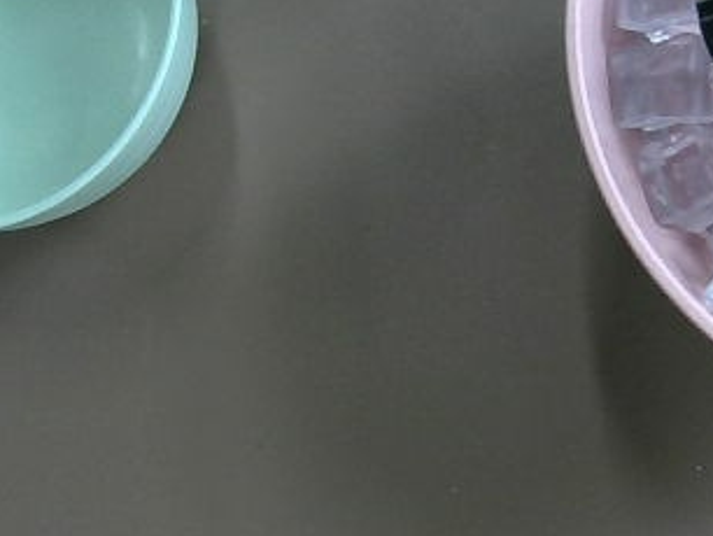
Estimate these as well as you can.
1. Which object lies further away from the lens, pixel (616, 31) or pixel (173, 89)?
Pixel (173, 89)
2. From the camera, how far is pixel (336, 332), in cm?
About 35.5 cm
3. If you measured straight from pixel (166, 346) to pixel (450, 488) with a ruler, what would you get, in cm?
About 10.8 cm
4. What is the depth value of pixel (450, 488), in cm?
About 33.9 cm
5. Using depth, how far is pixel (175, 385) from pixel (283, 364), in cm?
About 3.8 cm
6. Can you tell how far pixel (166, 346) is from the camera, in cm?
About 37.0 cm
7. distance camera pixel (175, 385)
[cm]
About 36.7 cm
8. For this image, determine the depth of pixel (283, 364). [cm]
About 35.8 cm
